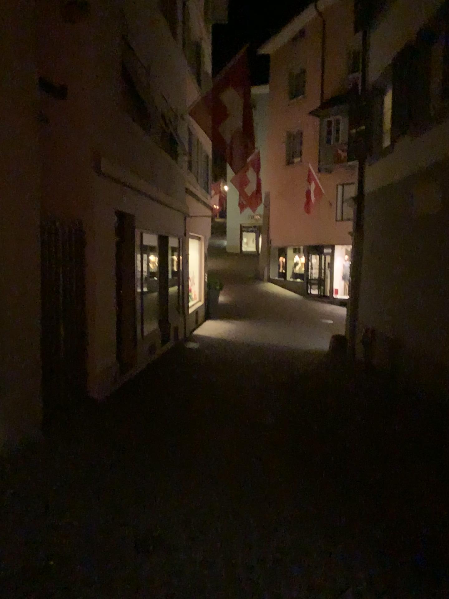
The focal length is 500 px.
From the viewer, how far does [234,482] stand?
379 cm

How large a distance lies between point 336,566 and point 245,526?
0.63 meters

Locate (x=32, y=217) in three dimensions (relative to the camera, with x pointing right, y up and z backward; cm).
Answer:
(-171, 67, -445)

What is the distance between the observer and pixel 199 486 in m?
3.68

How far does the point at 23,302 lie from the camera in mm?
4426

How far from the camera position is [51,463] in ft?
13.0

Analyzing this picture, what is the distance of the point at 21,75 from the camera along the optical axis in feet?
13.9

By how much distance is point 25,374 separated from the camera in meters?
4.48

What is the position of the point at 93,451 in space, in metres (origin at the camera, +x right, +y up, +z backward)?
(-1.11, -1.35, -4.23)

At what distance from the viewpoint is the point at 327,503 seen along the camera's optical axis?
3498 mm

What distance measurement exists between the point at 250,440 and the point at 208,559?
1.99m

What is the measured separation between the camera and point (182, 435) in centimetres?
477

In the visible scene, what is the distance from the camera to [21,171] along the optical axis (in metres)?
4.27

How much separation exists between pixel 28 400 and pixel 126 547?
82.9 inches

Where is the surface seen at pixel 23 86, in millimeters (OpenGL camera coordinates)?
(-1718, 1770, -4262)
